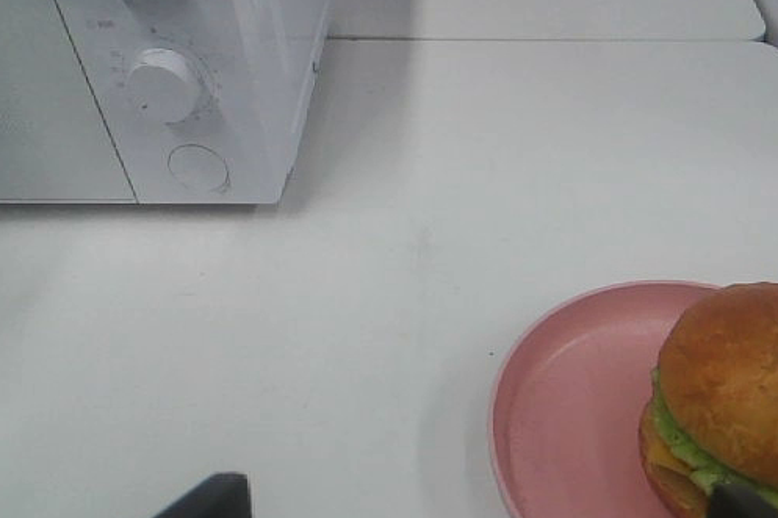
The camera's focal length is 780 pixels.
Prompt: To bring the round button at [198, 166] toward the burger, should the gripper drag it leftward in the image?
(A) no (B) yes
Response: A

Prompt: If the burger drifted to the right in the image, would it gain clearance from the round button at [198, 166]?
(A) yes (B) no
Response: A

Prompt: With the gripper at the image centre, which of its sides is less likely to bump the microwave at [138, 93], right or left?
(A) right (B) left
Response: A

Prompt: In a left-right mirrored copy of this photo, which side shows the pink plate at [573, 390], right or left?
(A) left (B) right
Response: A

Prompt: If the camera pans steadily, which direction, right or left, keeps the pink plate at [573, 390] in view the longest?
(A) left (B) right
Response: B

